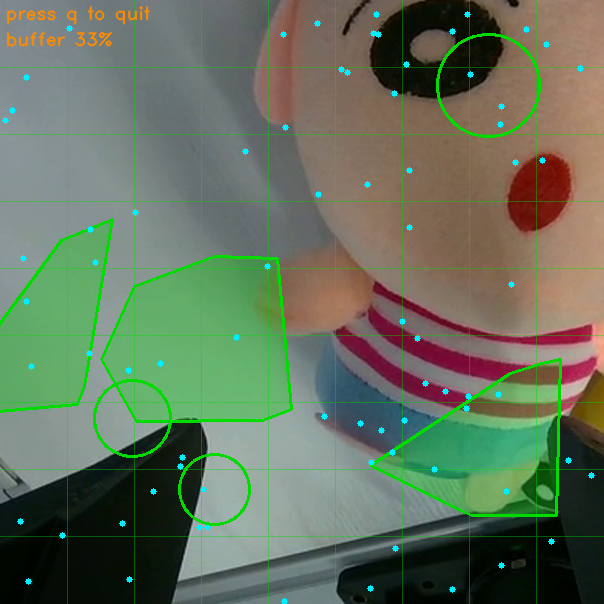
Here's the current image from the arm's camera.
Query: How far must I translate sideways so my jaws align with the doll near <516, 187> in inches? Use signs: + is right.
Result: 1.0
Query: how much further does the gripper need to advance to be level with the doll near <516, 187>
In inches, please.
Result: 0.6
